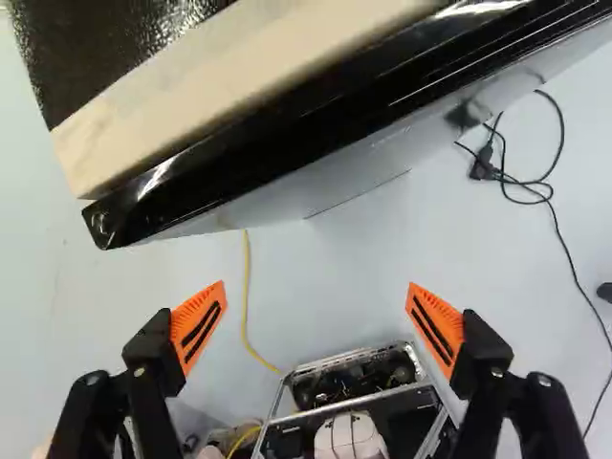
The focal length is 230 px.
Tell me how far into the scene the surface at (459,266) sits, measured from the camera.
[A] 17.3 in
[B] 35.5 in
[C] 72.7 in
B

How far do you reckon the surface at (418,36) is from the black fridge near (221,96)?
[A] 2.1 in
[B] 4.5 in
B

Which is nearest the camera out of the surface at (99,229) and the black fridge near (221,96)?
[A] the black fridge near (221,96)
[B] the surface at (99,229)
A

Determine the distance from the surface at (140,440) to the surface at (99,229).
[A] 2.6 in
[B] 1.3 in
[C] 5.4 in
C

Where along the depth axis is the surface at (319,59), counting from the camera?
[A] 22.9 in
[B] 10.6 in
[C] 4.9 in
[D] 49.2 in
C

